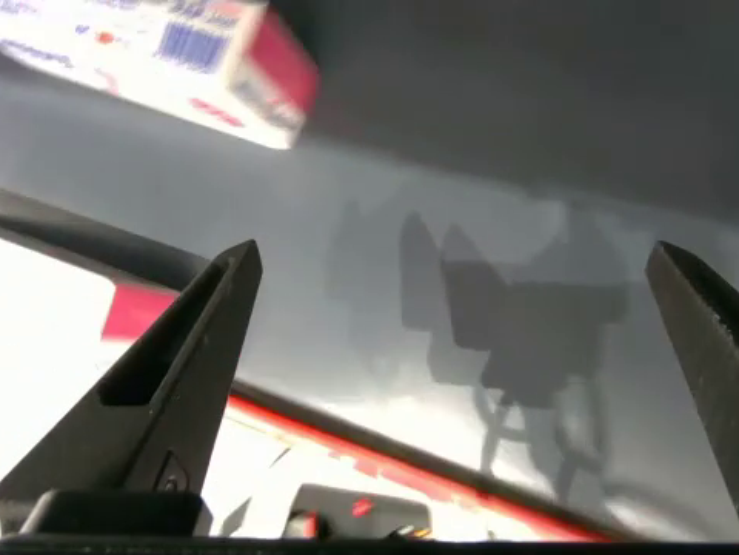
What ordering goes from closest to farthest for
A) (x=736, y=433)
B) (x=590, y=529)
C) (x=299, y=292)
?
1. (x=736, y=433)
2. (x=590, y=529)
3. (x=299, y=292)

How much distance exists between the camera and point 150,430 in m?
0.074

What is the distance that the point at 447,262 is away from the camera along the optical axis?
0.795ft

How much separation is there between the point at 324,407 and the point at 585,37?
0.222 m

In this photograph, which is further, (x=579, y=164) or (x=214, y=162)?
(x=214, y=162)

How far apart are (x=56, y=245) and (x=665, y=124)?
331mm

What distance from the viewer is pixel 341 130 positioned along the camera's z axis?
0.870 ft

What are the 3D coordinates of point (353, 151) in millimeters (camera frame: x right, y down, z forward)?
(-8, -65, 262)

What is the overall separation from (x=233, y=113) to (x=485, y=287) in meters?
0.143

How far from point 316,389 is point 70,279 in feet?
0.385

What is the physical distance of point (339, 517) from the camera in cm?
24.5

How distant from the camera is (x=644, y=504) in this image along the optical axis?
20.3 centimetres

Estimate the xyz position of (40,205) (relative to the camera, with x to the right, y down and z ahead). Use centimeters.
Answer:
(-19.1, -4.2, 30.9)

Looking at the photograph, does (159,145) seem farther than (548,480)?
Yes

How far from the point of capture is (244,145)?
27.9cm

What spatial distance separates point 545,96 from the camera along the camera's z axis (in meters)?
0.239

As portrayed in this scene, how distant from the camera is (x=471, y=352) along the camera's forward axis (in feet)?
0.769

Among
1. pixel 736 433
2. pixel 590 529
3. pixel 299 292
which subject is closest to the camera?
pixel 736 433

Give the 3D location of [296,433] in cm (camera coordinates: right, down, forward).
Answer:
(-3.5, 7.7, 25.1)

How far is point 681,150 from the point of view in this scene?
8.68 inches

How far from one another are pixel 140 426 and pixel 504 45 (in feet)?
0.797

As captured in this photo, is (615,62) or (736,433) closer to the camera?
(736,433)

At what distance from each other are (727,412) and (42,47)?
30.1 centimetres
